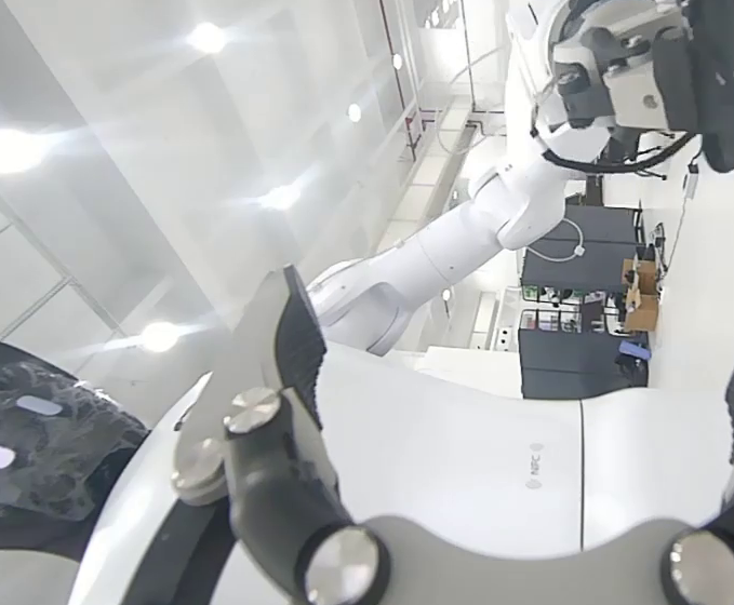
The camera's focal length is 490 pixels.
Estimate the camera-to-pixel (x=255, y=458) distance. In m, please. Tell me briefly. About 0.08 meters from the camera.
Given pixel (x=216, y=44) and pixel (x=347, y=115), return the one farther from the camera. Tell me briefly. Pixel (x=347, y=115) is the farther one.
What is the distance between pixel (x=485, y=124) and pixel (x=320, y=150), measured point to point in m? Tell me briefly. Around 2.41 meters.
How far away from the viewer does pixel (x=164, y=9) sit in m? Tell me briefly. Around 4.73 meters.
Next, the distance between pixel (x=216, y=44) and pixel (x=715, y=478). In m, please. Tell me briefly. About 5.67 meters.
